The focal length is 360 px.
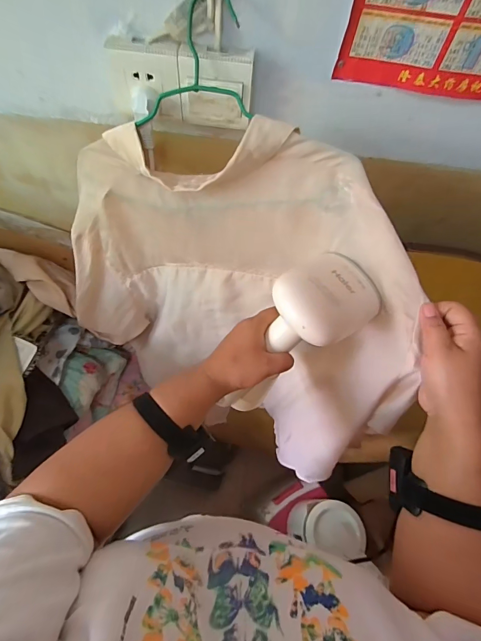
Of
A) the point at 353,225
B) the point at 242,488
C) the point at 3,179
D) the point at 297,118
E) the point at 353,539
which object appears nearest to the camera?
the point at 353,225

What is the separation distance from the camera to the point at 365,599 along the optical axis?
1.020 ft

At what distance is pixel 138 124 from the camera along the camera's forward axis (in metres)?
0.433

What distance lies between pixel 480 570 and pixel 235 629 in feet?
0.725

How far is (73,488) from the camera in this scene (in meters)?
0.340

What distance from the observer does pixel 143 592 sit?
26.8 cm

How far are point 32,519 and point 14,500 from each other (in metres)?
0.036

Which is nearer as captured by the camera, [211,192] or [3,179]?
[211,192]

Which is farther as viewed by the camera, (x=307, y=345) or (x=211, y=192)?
(x=307, y=345)

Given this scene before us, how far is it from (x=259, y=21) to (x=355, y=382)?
449 mm

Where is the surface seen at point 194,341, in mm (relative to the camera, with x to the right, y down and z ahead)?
(-90, 39, 711)

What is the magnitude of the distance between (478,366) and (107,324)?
0.611 meters

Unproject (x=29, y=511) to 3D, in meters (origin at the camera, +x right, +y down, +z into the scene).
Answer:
(-0.180, 0.162, 0.311)

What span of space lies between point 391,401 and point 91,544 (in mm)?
376

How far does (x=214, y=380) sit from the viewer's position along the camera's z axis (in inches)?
15.59

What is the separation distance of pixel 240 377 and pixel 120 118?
15.89 inches

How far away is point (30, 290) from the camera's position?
685 mm

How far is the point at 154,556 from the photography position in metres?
0.318

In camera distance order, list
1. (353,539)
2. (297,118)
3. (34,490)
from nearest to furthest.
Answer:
(34,490)
(297,118)
(353,539)

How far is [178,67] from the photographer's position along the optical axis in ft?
1.330

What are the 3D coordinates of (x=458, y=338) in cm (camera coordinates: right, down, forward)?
(22.1, 1.7, 36.8)

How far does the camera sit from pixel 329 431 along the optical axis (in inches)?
24.83

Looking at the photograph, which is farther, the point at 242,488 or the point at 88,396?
the point at 242,488
